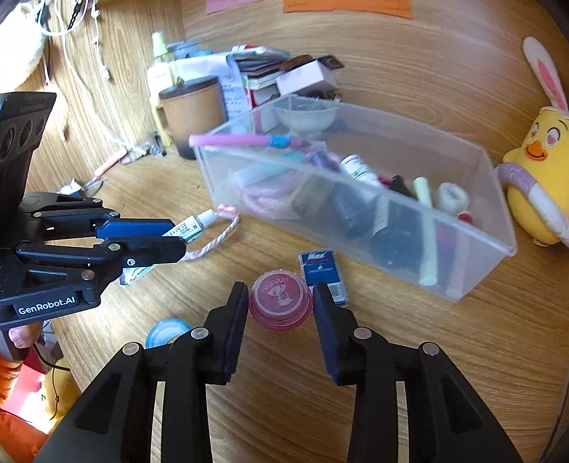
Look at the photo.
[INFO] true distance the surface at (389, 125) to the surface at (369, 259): 0.158 metres
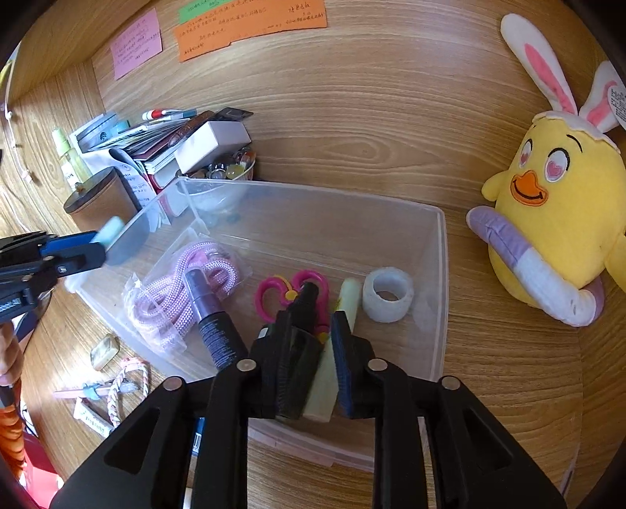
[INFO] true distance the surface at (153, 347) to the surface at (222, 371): 0.139 metres
